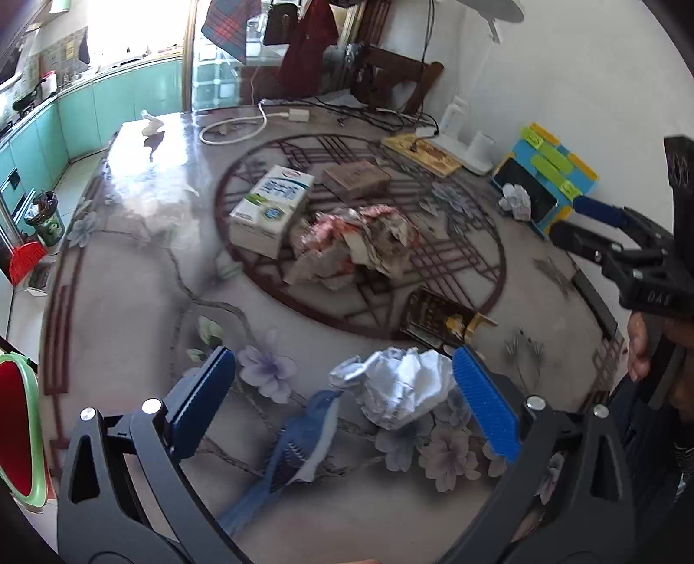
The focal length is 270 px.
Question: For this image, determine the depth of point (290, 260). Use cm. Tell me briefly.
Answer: Point (290, 260) has a depth from the camera of 26.3 centimeters.

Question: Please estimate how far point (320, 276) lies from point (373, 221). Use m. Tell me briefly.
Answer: The actual distance between point (320, 276) and point (373, 221) is close to 0.071 meters.

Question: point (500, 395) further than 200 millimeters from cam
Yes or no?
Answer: no

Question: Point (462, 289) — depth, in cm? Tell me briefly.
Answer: Point (462, 289) lies at roughly 29.5 centimeters from the camera.

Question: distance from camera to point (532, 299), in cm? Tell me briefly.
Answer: From the viewpoint of this photo, point (532, 299) is 32.0 centimeters away.

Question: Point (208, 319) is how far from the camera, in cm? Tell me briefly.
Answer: Point (208, 319) is at a depth of 20.4 centimeters.

